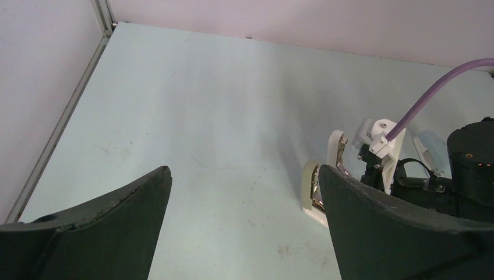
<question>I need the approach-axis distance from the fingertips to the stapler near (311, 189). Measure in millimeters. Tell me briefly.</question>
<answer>101 mm forward.</answer>
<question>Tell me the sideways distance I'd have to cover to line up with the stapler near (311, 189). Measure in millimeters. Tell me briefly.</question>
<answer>Around 98 mm to the right.</answer>
